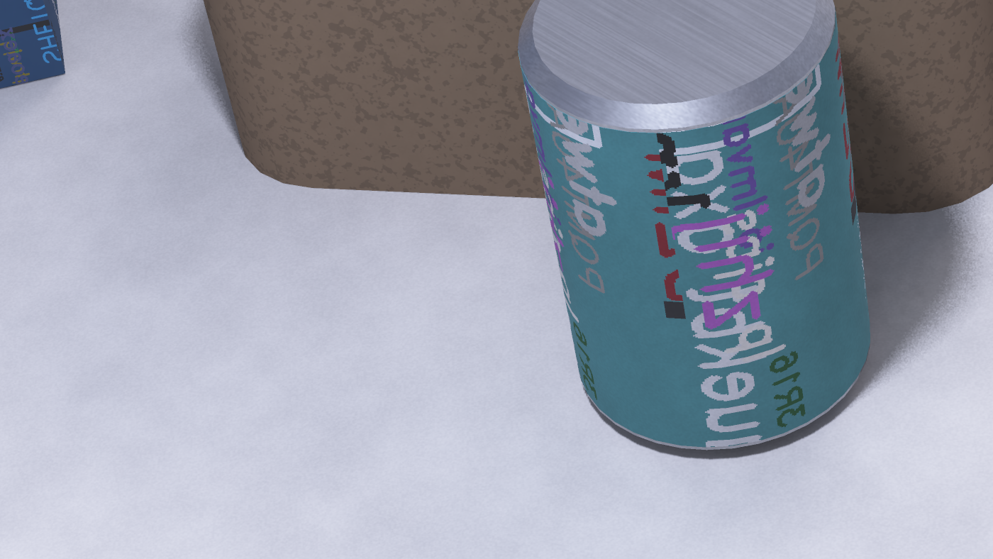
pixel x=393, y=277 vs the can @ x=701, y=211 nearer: can @ x=701, y=211
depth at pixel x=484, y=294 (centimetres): 87.5
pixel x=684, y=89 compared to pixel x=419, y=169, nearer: pixel x=684, y=89
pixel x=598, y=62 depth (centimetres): 76.2
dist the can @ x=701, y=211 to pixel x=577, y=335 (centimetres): 6.9
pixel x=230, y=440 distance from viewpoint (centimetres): 84.9
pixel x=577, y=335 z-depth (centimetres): 82.0
